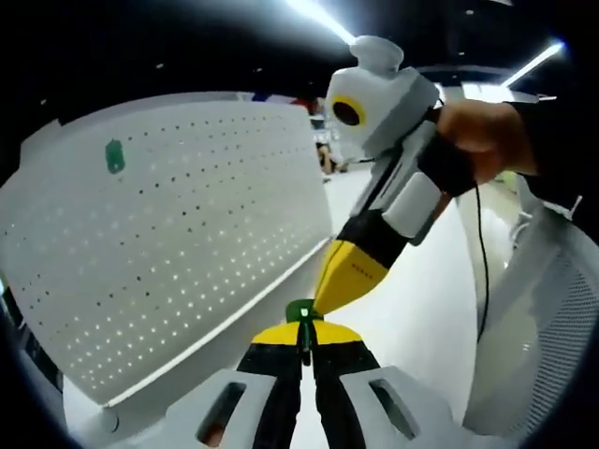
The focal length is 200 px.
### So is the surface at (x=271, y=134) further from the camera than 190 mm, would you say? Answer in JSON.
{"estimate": true}

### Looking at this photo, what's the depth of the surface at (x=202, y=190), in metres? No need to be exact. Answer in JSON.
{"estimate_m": 0.27}

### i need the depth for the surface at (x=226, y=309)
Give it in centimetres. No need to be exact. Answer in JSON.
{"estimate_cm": 31}

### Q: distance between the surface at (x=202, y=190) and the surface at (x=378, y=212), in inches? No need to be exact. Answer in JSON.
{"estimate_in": 10}

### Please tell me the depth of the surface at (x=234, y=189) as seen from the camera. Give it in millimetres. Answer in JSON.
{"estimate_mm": 315}

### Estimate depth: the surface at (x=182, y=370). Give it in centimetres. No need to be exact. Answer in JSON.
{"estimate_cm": 21}

